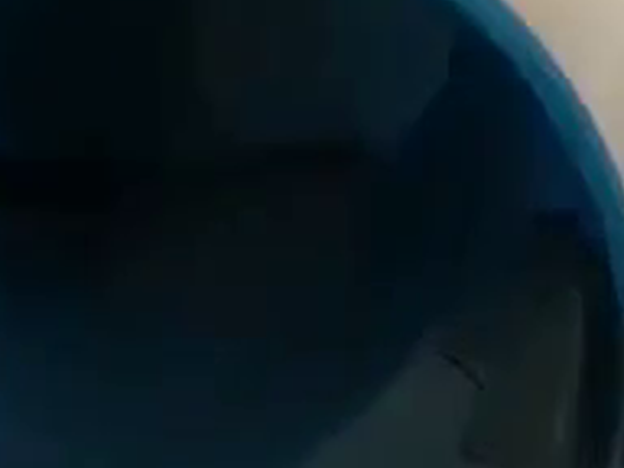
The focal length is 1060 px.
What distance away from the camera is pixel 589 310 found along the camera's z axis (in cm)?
8.9

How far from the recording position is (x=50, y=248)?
0.517ft

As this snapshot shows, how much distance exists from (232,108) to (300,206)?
0.023 metres

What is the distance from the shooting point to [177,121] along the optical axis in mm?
187

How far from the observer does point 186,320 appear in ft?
0.519

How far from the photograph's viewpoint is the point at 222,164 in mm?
189

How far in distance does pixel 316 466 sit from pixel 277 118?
0.136 metres

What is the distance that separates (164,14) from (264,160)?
0.099 feet

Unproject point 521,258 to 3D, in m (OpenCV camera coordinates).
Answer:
(0.018, 0.002, 0.090)

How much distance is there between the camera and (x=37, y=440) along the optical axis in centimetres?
13.1

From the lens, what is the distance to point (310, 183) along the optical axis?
187 millimetres

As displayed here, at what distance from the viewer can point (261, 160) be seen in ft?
0.626

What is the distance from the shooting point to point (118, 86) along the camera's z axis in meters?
0.178

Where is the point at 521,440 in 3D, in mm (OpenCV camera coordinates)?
(12, 12, 62)

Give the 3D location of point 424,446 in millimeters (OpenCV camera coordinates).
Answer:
(7, 12, 62)
